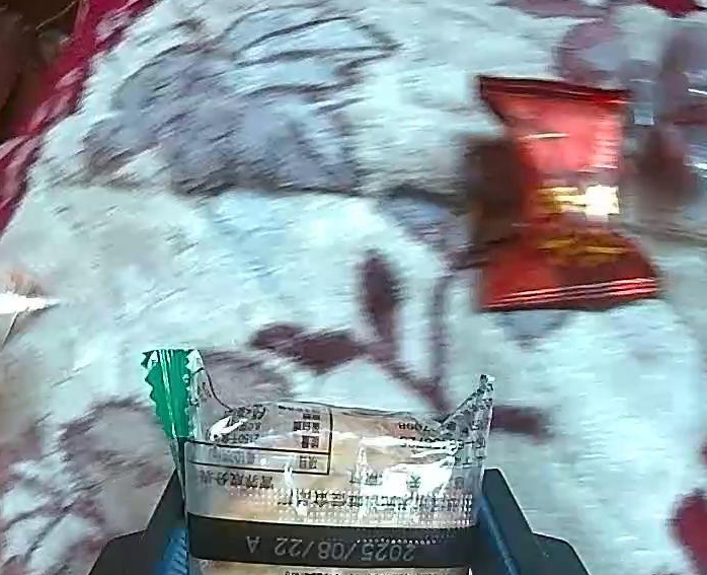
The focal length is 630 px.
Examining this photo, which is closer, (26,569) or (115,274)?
(26,569)

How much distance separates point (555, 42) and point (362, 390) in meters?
0.17

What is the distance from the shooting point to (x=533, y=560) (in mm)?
83

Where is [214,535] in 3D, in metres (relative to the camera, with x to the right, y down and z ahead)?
(-0.023, 0.041, 0.095)

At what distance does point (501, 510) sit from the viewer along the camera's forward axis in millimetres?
96

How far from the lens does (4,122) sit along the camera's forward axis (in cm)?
33.6

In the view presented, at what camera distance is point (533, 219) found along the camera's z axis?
16.7 centimetres

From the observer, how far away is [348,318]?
19.1cm

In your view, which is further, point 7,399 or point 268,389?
point 7,399

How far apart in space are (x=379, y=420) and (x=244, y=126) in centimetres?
15.2

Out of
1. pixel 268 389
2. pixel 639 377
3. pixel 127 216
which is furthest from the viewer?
pixel 127 216

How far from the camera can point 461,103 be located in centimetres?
22.2

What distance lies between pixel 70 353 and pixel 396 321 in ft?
0.40

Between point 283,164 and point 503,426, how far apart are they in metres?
0.12

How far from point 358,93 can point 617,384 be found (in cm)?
14.4

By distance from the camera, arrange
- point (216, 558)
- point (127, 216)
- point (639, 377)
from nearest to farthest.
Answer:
1. point (216, 558)
2. point (639, 377)
3. point (127, 216)

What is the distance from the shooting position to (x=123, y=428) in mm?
193

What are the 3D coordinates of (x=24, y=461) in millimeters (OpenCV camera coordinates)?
(-121, 63, 199)

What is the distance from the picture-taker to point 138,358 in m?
0.20

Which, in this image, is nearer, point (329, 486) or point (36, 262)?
point (329, 486)

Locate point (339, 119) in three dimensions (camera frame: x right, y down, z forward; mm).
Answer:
(-5, -60, 215)

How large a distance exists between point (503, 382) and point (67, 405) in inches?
5.91

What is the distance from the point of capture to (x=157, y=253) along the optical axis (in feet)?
0.73
